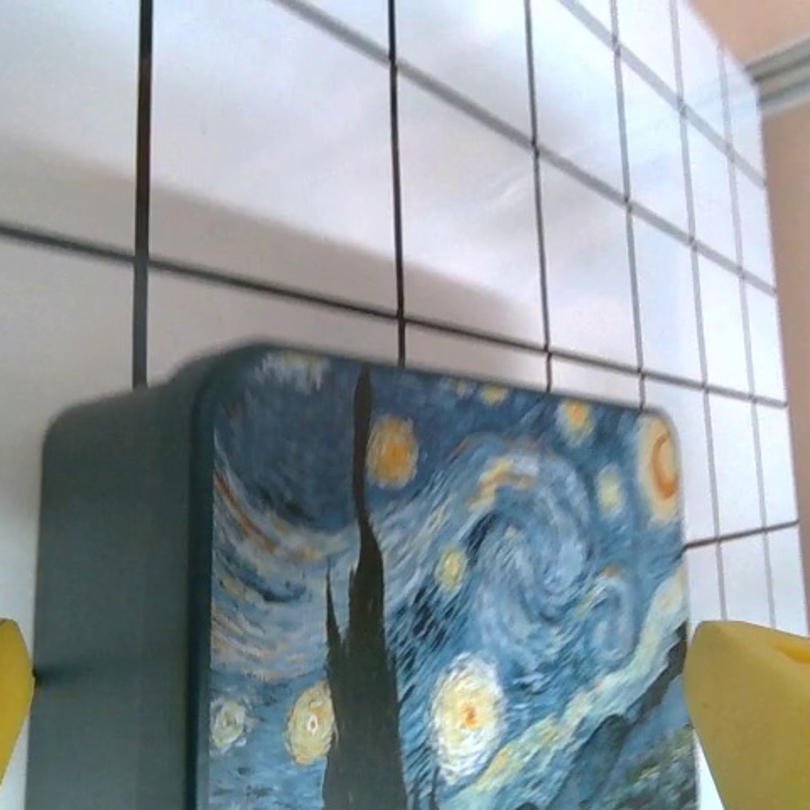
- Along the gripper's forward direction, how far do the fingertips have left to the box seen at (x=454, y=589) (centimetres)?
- About 3.2 centimetres.
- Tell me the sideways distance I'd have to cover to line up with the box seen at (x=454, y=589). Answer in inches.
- Right by 0.8 inches.
